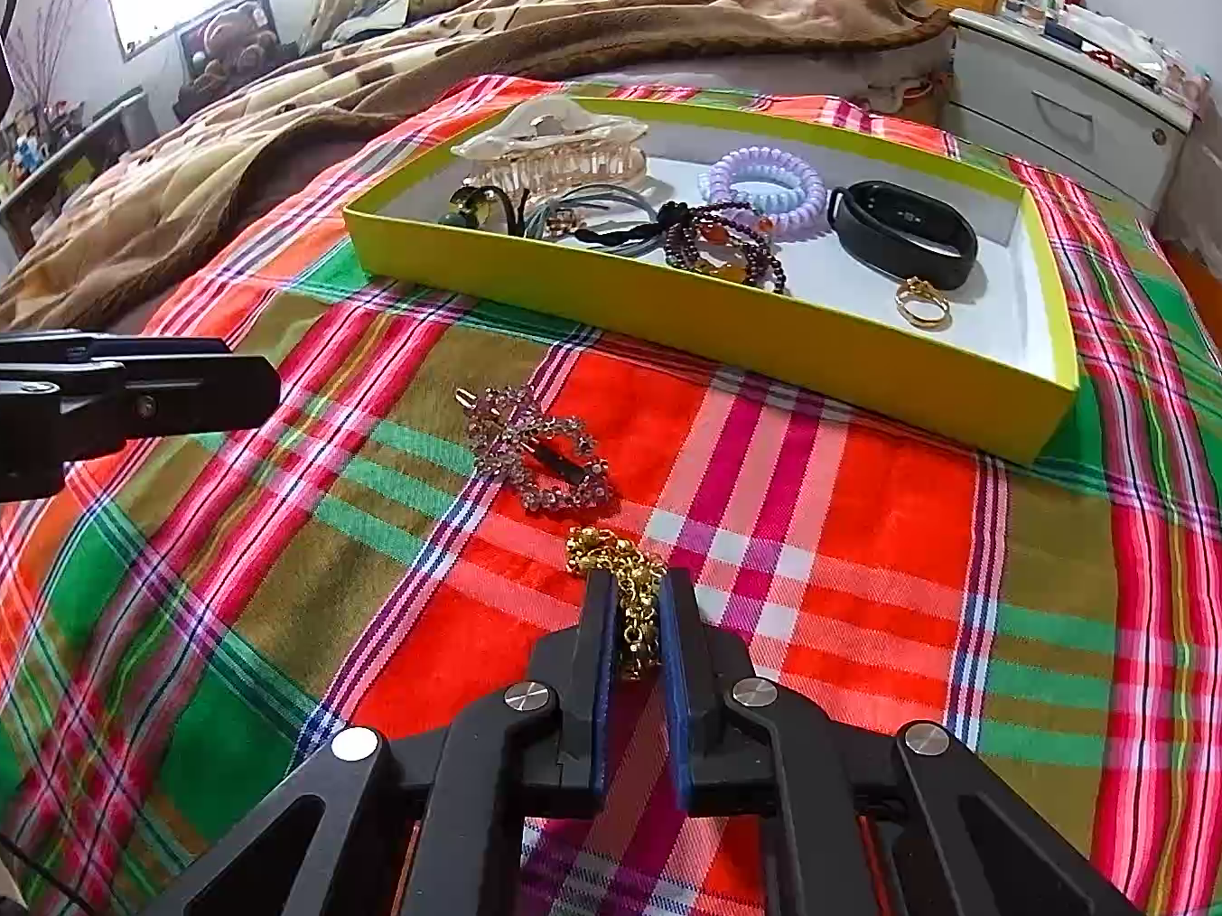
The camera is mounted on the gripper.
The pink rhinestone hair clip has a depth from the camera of 15 cm.
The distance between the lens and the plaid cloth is 12 cm.
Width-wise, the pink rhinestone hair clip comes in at 3 cm.
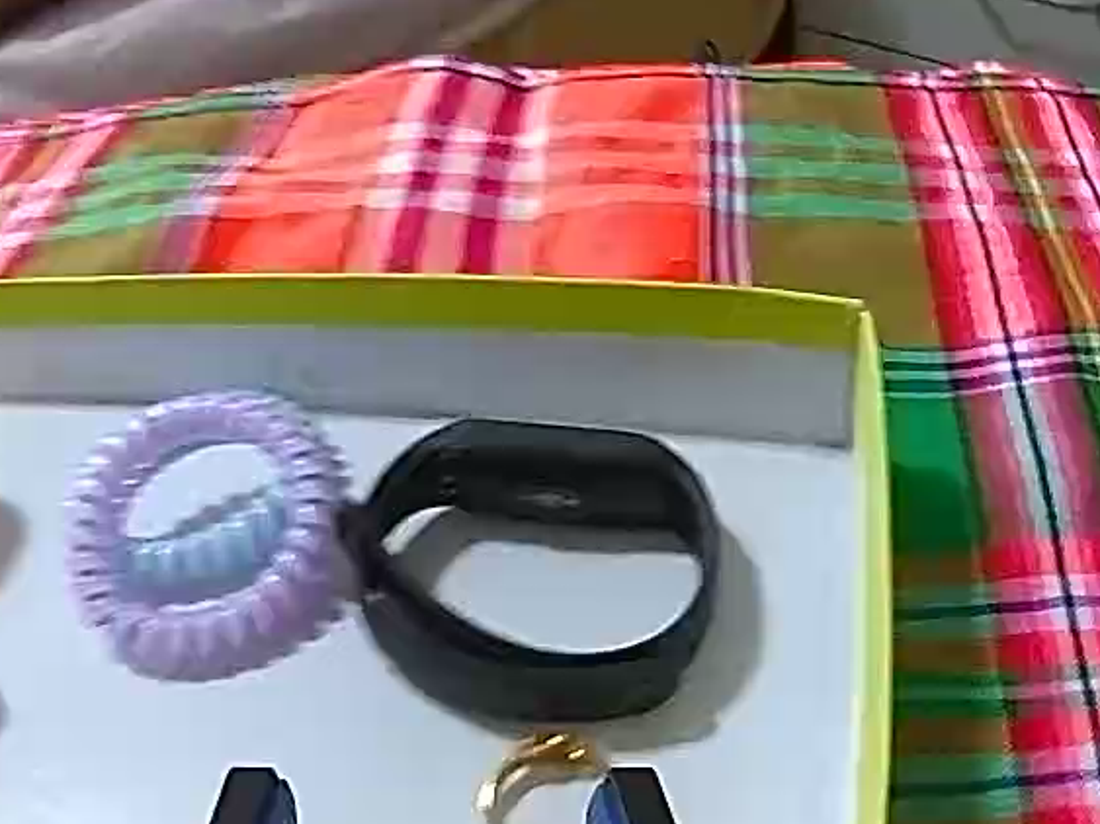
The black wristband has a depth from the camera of 21 cm.
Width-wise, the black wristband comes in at 6 cm.
